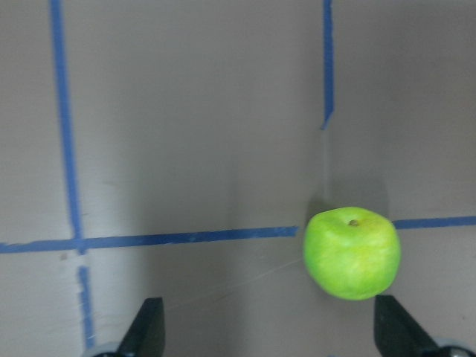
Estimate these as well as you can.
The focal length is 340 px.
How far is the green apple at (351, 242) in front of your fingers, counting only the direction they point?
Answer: Still 11.8 cm.
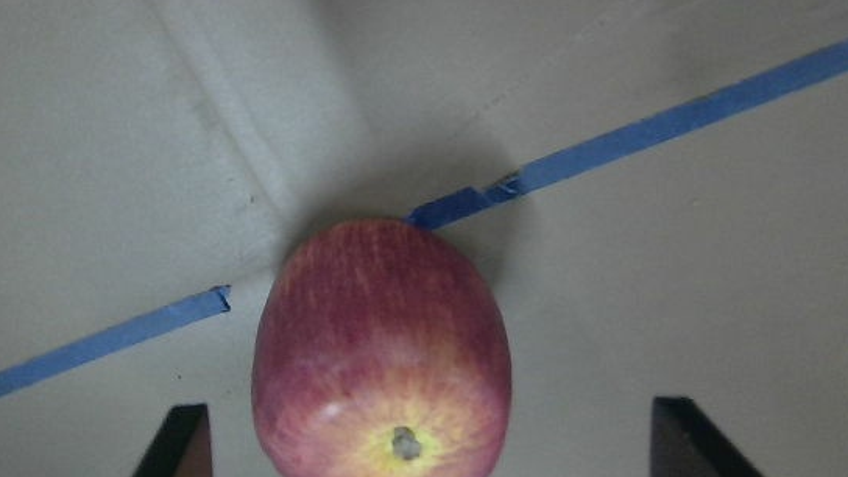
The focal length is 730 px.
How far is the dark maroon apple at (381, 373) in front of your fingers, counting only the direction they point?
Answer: Still 1.7 cm.
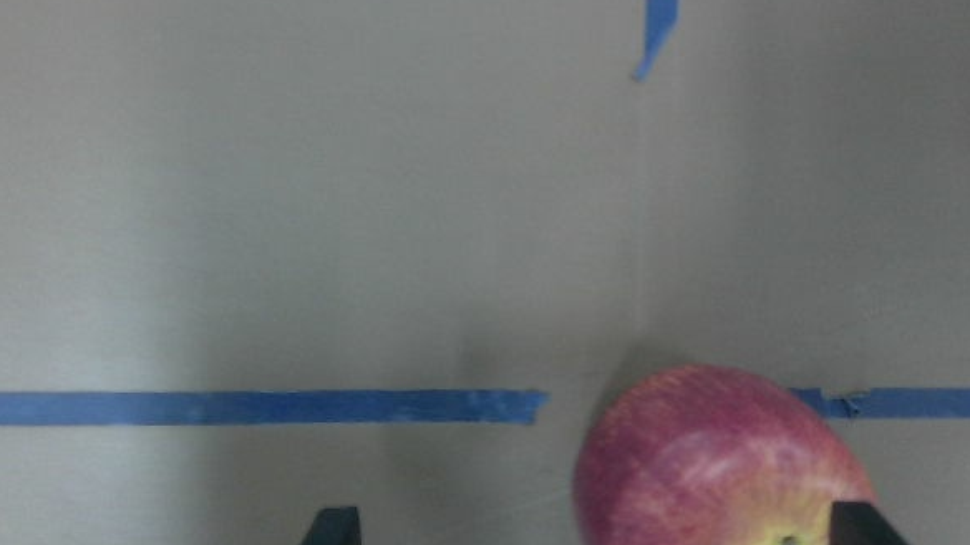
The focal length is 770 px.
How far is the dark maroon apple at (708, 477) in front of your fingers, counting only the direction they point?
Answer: Still 1.8 cm.
